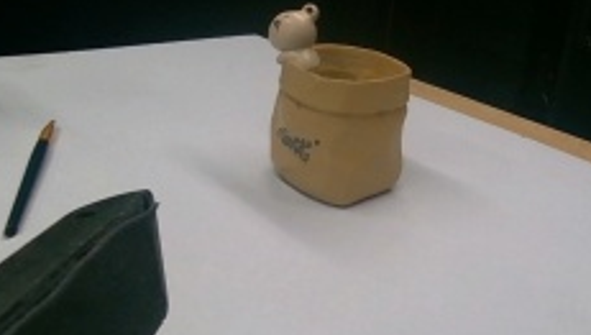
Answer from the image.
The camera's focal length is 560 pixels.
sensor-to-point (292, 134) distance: 32.7 cm
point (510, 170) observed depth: 38.4 cm
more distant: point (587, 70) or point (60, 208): Point (587, 70)
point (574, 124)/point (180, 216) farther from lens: Point (574, 124)
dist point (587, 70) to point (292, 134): 146.9 cm
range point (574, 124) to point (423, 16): 56.4 cm
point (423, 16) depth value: 156.6 cm
